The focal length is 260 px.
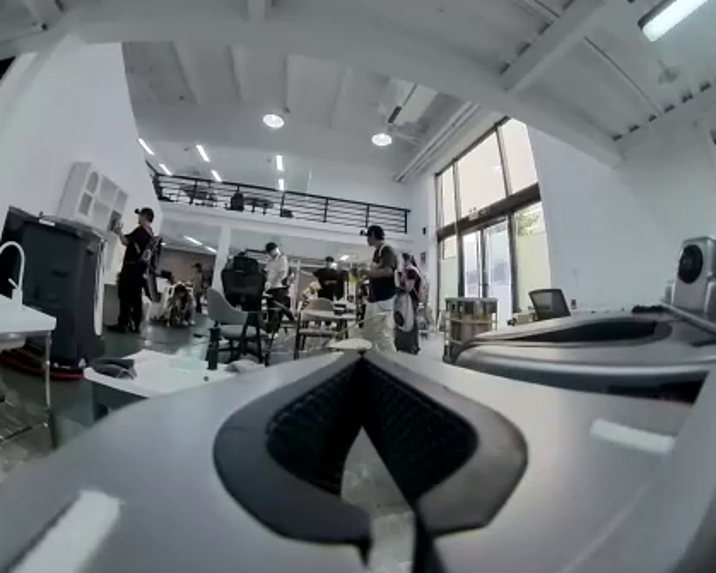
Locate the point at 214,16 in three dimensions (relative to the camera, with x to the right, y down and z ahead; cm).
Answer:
(-89.0, -153.3, 87.1)

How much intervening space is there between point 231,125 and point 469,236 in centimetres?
699.2

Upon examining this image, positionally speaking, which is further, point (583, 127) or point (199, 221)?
point (199, 221)

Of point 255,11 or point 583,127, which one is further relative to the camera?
point 583,127

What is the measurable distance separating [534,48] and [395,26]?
0.991 meters

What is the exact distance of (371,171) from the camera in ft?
23.724

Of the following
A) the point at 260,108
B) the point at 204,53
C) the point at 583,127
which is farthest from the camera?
the point at 260,108

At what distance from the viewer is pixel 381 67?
50.25 inches

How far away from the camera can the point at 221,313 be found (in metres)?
2.035

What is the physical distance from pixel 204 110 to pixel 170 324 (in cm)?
600.2

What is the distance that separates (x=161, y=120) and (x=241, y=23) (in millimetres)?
7322

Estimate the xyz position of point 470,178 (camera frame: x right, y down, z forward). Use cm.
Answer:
(260.4, -237.2, 520.7)

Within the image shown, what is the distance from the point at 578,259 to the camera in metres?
2.685

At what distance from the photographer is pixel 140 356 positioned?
905 millimetres

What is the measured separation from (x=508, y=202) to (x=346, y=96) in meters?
4.713

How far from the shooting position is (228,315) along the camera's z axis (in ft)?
6.663

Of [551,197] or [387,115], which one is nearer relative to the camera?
[551,197]

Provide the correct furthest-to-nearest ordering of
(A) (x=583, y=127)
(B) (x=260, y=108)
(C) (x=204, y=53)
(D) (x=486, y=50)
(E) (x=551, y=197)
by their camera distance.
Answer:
(B) (x=260, y=108) > (C) (x=204, y=53) > (E) (x=551, y=197) > (A) (x=583, y=127) > (D) (x=486, y=50)

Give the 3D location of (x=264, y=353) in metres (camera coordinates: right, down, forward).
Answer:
(-1.123, 0.832, 3.084)

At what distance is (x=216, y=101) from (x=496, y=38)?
25.369 ft

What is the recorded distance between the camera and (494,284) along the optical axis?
463.6 centimetres

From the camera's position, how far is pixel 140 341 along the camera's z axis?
8.329 ft

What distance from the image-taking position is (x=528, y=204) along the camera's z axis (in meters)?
3.716
